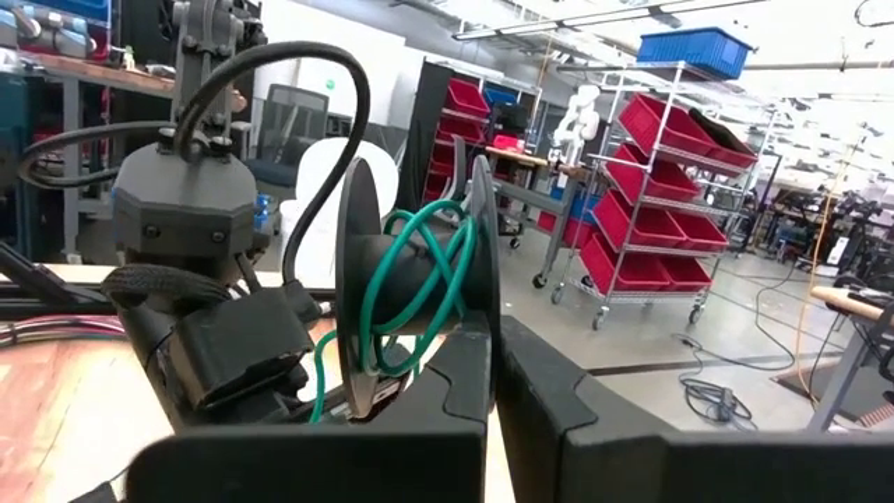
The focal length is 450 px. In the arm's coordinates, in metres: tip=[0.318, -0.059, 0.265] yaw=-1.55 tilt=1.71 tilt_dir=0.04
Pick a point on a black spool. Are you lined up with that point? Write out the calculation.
Black spool: at (418, 280)
Spot straight below the gripper: (492, 330)
Offset right in the image ≈ -0.020 m
Offset up in the image ≈ 0.007 m
Image right, in the arm's axes = (cos(yaw), sin(yaw)) = (cos(-1.55), sin(-1.55)) = (0.021, -1.000)
Image up, in the arm's axes = (-sin(yaw), cos(yaw)) = (1.000, 0.021)
Move = offset right × image right + offset up × image up = -0.020 × (0.021, -1.000) + 0.007 × (1.000, 0.021) = (0.007, 0.020) m
New position = tip + move = (0.318, -0.059) + (0.007, 0.020) = (0.325, -0.039) m
Length of the move = √(0.007² + 0.020²) = 0.021 m
Lined up (within 0.02 m)? 0.021 ≥ 0.02, so no
